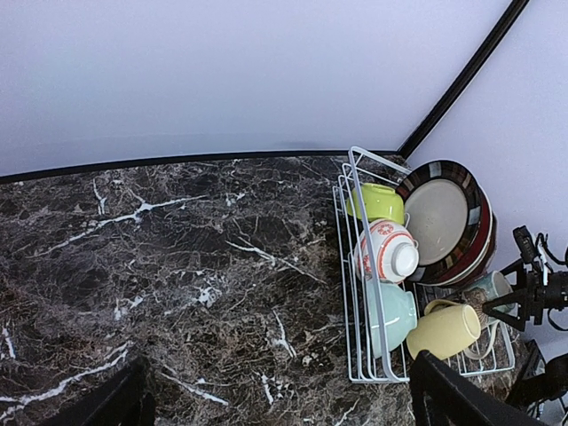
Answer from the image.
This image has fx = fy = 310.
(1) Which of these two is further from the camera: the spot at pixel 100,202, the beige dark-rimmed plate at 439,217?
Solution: the beige dark-rimmed plate at 439,217
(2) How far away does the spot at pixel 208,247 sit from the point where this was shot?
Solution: 0.429 meters
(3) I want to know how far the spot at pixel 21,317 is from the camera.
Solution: 0.259 meters
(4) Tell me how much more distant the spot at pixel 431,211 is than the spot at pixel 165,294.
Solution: 0.124 meters
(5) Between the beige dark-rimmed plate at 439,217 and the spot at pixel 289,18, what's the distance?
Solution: 0.403 meters
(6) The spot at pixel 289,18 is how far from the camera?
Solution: 0.401 meters
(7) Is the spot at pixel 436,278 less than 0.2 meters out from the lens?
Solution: no
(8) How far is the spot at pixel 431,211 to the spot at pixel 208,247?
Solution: 0.377 meters
